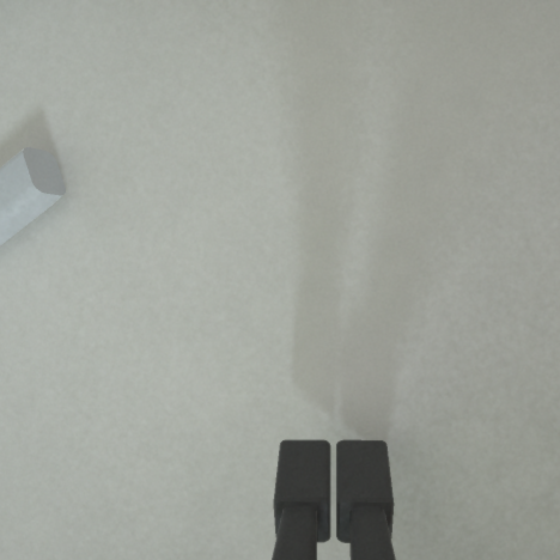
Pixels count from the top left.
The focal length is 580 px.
Up or down, and how much, to bring the fingers in line with the plug in the wrist camera picture? Tell me briefly. Answer: 2.6 centimetres up relative to the gripper axis.
With a tolerance of 4.1 centimetres, is the gripper pointed at the point at 31,250? True or false? Answer: False.
the point at 488,357 less than 1.6 centimetres from the end effector fingertips
True or false? Answer: False.
The point at 262,208 — how much sideways and how much up or down to line up? Tell me briefly. Answer: Correction is 1.6 centimetres to the left and 3.5 centimetres up.
